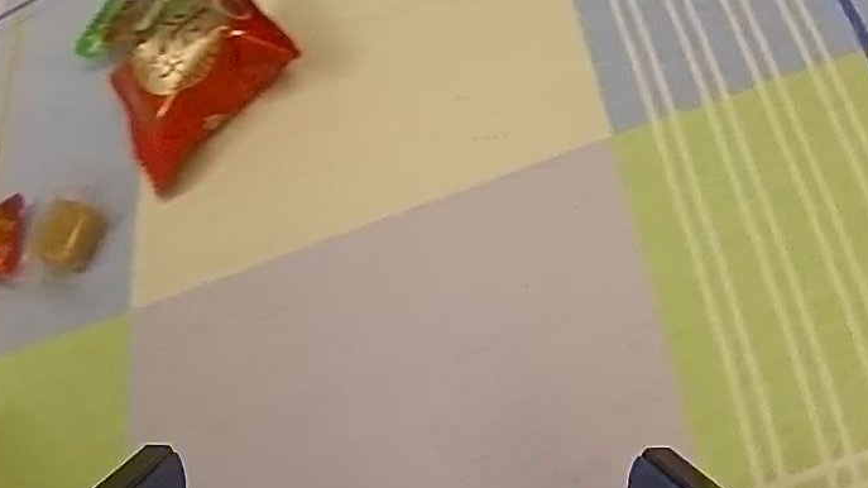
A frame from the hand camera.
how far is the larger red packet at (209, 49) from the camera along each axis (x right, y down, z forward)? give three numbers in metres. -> (-0.058, -0.056, 0.274)
